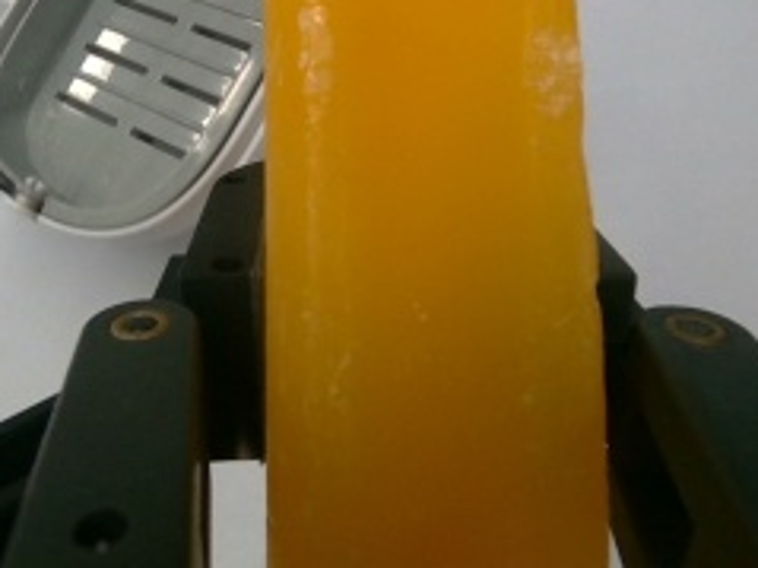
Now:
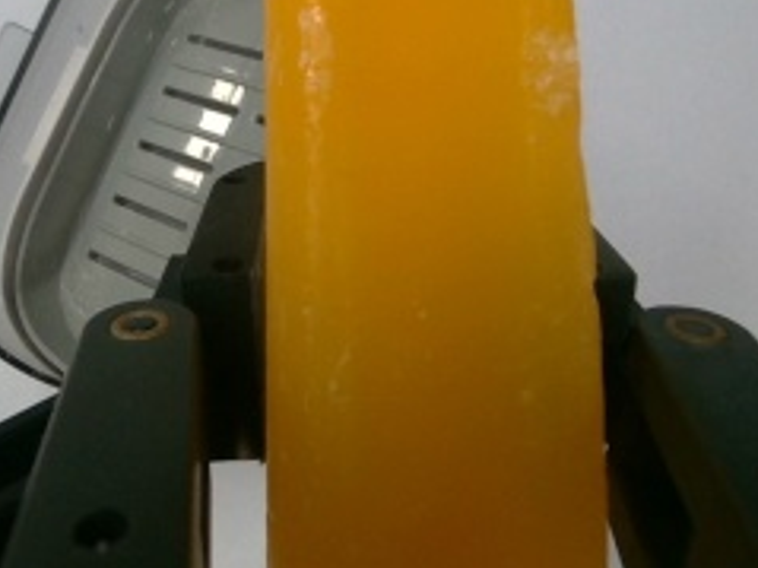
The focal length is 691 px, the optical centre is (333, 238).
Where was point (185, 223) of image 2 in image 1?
[147, 69]
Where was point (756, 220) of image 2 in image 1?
[701, 130]
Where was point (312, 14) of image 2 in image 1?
moved
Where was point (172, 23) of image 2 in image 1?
out of view
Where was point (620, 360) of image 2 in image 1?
on the gripper
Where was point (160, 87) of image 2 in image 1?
out of view
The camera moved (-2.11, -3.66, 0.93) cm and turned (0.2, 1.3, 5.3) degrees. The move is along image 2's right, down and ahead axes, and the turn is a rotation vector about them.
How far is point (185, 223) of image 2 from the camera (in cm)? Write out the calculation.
Same point in image 1: (147, 69)
Lens distortion: small
Without the rotation = (147, 69) rotated by (-0.2, -1.3, -5.3) degrees = (115, 89)
Shift in y = 89 − 223 = -134 px
Pixels from centre = 89 − 238 = -149 px
Depth = (focal length × move down − pixels from centre × move ahead) / shift = (691 × (-3.66) − (-149) × 0.93) / (-134) = (-2529.06 − (-138.57)) / (-134) = -2390.49 / (-134) = 17.8 cm
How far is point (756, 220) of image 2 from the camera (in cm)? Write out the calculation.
Same point in image 1: (701, 130)
Lens distortion: small
Without the rotation = (701, 130) rotated by (-0.2, -1.3, -5.3) degrees = (670, 101)
Shift in y = 101 − 220 = -119 px
Pixels from centre = 101 − 238 = -137 px
Depth = (focal length × move down − pixels from centre × move ahead) / shift = (691 × (-3.66) − (-137) × 0.93) / (-119) = (-2529.06 − (-127.41)) / (-119) = -2401.65 / (-119) = 20.2 cm
